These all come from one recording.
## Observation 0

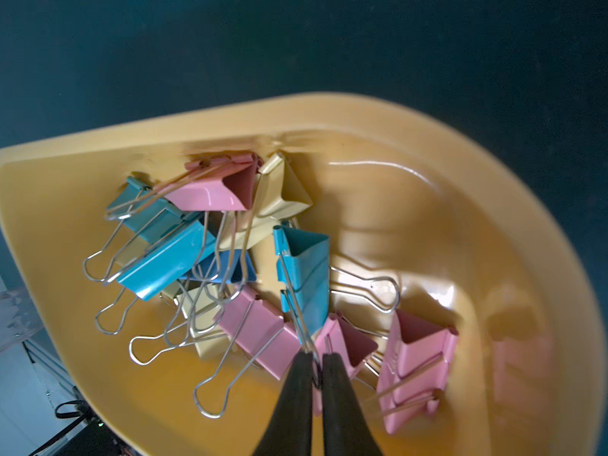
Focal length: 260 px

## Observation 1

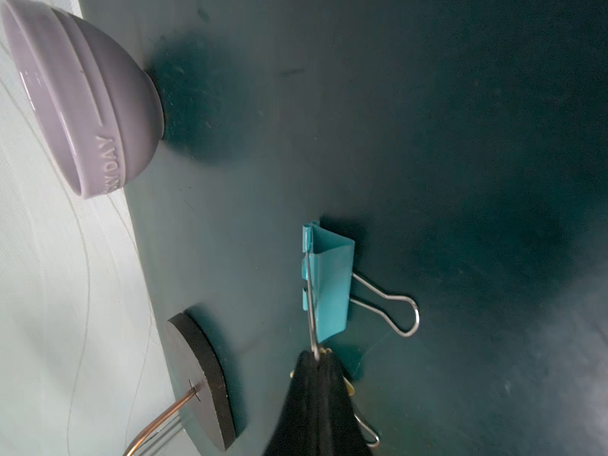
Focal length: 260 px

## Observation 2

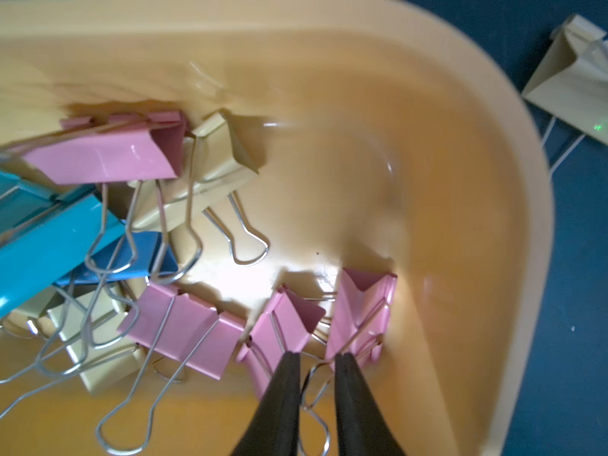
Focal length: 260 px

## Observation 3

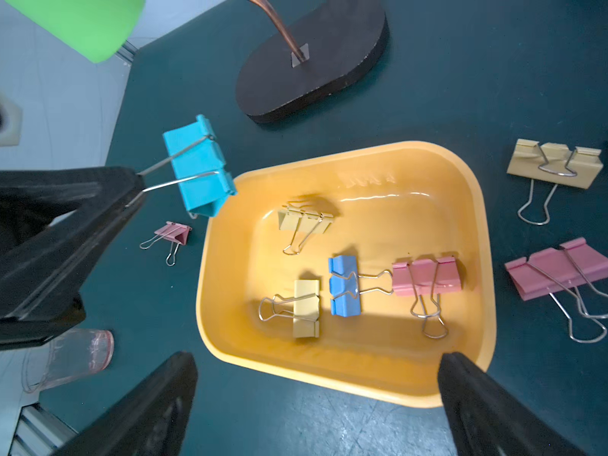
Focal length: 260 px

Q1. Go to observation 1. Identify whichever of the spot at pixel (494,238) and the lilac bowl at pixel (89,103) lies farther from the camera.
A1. Looking at the spot at pixel (494,238) and the lilac bowl at pixel (89,103), the one further back is the lilac bowl at pixel (89,103).

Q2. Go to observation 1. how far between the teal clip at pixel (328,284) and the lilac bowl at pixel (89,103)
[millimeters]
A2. The vector from the teal clip at pixel (328,284) to the lilac bowl at pixel (89,103) has a length of 174mm.

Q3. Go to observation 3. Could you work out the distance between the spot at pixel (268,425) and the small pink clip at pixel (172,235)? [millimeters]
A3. The distance separating the spot at pixel (268,425) and the small pink clip at pixel (172,235) is roughly 271mm.

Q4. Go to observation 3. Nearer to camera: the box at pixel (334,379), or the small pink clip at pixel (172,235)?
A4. From the camera's viewpoint, the closer of the box at pixel (334,379) and the small pink clip at pixel (172,235) is the box.

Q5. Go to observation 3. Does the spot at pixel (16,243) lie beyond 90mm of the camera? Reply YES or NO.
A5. YES

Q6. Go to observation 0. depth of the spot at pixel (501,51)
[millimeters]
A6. The depth at the spot at pixel (501,51) is 80mm.

